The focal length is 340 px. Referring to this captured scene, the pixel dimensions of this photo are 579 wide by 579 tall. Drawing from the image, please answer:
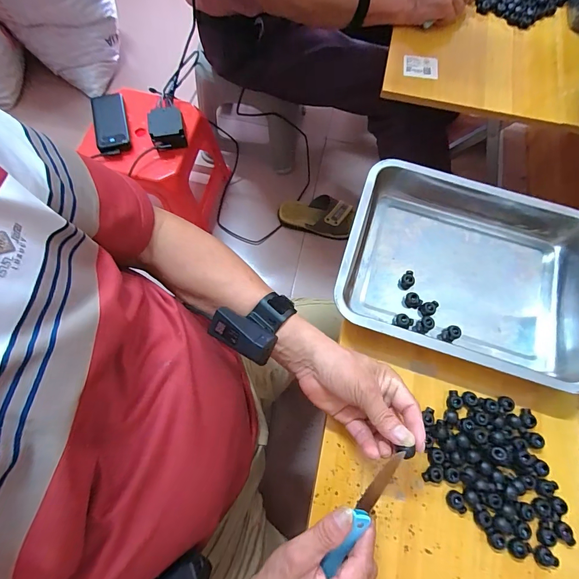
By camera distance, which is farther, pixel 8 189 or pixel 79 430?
pixel 79 430

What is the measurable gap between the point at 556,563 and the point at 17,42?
5.745 ft

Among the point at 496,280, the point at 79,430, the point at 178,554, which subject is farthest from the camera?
the point at 496,280

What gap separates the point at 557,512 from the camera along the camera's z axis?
0.36m

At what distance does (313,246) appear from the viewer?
999 millimetres

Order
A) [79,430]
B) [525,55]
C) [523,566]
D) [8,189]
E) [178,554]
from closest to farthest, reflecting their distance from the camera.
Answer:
1. [8,189]
2. [79,430]
3. [178,554]
4. [523,566]
5. [525,55]

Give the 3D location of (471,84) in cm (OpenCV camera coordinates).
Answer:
(31.5, -35.5, 58.1)

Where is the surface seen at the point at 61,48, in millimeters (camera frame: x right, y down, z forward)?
(-721, -761, 1061)

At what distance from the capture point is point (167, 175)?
785 mm

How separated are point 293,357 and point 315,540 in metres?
0.16

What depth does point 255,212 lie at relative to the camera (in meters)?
1.04

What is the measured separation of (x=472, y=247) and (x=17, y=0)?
131.5cm

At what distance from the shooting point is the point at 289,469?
811mm

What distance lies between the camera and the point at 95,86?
1165 millimetres

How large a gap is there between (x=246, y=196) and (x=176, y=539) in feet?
2.98

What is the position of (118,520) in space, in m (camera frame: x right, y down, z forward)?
(-0.133, 0.179, 0.261)

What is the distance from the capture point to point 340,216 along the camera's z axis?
3.266ft

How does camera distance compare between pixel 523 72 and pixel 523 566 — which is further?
pixel 523 72

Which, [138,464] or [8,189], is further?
[138,464]

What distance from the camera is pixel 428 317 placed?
43.1cm

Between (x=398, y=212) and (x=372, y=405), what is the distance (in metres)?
0.29

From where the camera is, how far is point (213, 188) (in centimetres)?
104.2

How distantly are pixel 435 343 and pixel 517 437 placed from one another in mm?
145
